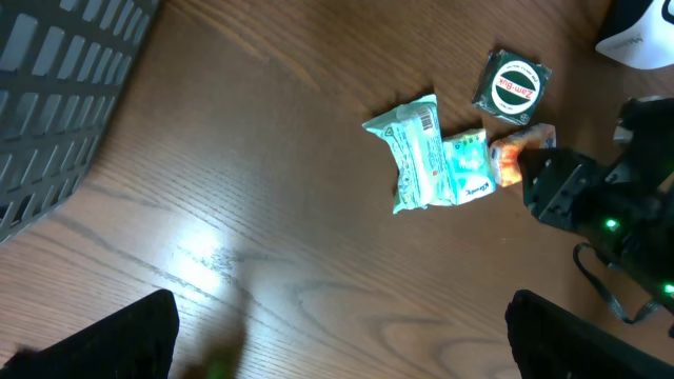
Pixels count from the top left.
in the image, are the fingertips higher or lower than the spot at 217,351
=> higher
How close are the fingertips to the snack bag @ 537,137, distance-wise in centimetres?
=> 37.6
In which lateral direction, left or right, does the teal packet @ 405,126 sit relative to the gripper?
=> right
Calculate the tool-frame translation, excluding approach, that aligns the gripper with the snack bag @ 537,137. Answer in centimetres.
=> 22.3 to the right; 4.2 down
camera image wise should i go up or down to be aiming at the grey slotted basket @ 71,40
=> up
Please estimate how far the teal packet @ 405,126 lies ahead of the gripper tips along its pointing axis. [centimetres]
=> 26.7
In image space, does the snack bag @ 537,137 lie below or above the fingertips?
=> above
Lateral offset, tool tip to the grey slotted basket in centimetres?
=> 15.8 to the left
